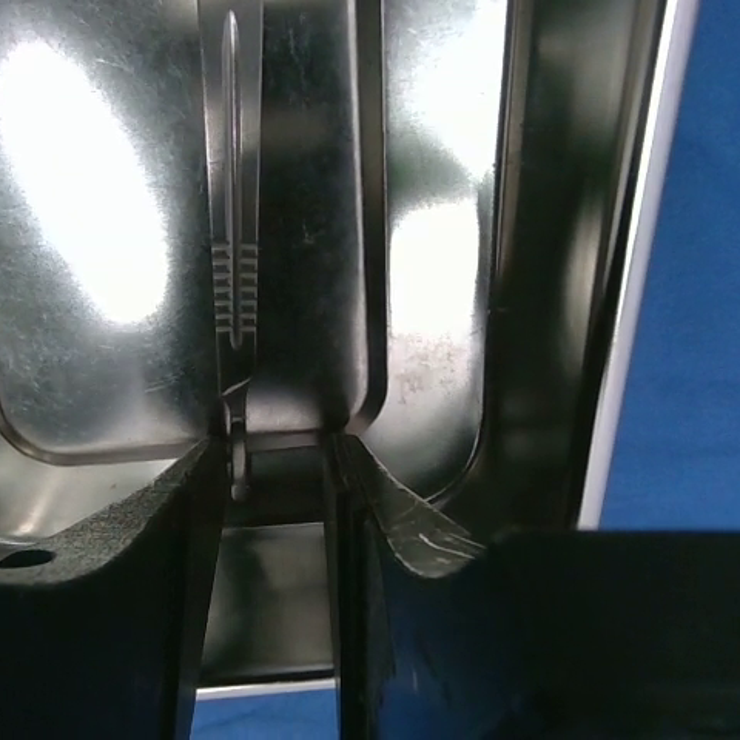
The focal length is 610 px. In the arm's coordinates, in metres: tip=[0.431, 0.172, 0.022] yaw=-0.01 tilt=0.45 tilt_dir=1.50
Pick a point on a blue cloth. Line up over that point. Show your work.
Blue cloth: pixel (708, 443)
Going straight down, the gripper lands at: (273, 443)
Error right in the image ≈ 0.112 m
Error up in the image ≈ -0.001 m
Image right, in the arm's axes = (cos(yaw), sin(yaw)) = (cos(-0.01), sin(-0.01)) = (1.000, -0.010)
Image up, in the arm's axes = (-sin(yaw), cos(yaw)) = (0.010, 1.000)
Move = error right × image right + error up × image up = 0.112 × (1.000, -0.010) + (-0.001) × (0.010, 1.000) = (0.112, -0.002) m
New position = tip + move = (0.431, 0.172) + (0.112, -0.002) = (0.543, 0.170) m
Distance to move = √(0.112² + (-0.002)²) = 0.112 m
Lined up before the move (within 0.02 m)? 0.112 ≥ 0.02, so no
